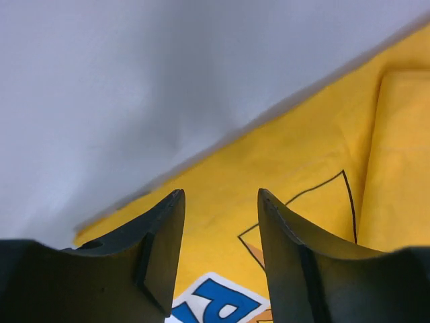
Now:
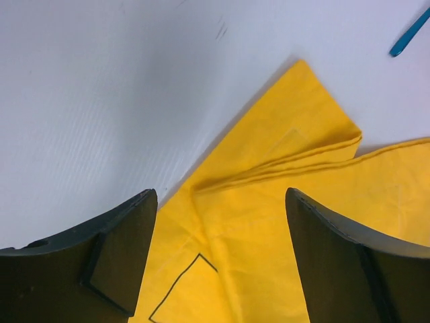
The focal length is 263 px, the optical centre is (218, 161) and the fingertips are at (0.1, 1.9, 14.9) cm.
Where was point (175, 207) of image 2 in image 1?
[344, 93]
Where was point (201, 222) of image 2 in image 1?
[370, 126]
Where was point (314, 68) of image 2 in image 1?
out of view
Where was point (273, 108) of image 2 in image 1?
out of view
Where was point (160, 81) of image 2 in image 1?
out of view
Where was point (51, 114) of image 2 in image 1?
out of view
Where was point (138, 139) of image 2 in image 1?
out of view
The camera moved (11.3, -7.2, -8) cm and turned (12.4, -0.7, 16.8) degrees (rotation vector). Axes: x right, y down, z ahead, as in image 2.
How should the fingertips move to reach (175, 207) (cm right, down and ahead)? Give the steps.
Match in image 1: (344, 93)
Lens distortion: small
With the camera's turn undone = (344, 93) rotated by (-12.4, 0.7, -16.8) degrees = (326, 118)
Shift in x = 326 − 175 = 151 px
Pixels from centre = 326 − 218 = 108 px
Depth = (focal length × move right − pixels from centre × move ahead) ÷ shift = (263 × 11.3 − 108 × (-8)) ÷ 151 = (2971.9 − (-864)) ÷ 151 = 3835.9 ÷ 151 = 25.4 cm
Right of the camera = (x − centre x) × depth ÷ focal length = (175 − 218) × 25.4 ÷ 263 = -4.2 cm
Down from the camera = (y − centre y) × depth ÷ focal length = (207 − 161) × 25.4 ÷ 263 = 4.4 cm
From the fingertips = (right, down, depth) − fingertips = (-4.2, 4.4, 25.4) − (0.1, 1.9, 14.9) = (-4.3, 2.5, 10.5) cm
Between the fingers? no
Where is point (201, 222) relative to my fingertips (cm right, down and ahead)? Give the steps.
Match in image 1: (370, 126)
Lens distortion: small
With the camera's turn undone = (370, 126) rotated by (-12.4, 0.7, -16.8) degrees = (363, 140)
Shift in x = 363 − 201 = 162 px
Pixels from centre = 363 − 218 = 145 px
Depth = (focal length × move right − pixels from centre × move ahead) ÷ shift = (263 × 11.3 − 145 × (-8)) ÷ 162 = (2971.9 − (-1160)) ÷ 162 = 4131.9 ÷ 162 = 25.5 cm
Right of the camera = (x − centre x) × depth ÷ focal length = (201 − 218) × 25.5 ÷ 263 = -1.6 cm
Down from the camera = (y − centre y) × depth ÷ focal length = (222 − 161) × 25.5 ÷ 263 = 5.9 cm
From the fingertips = (right, down, depth) − fingertips = (-1.6, 5.9, 25.5) − (0.1, 1.9, 14.9) = (-1.7, 4.0, 10.6) cm
Between the fingers? no
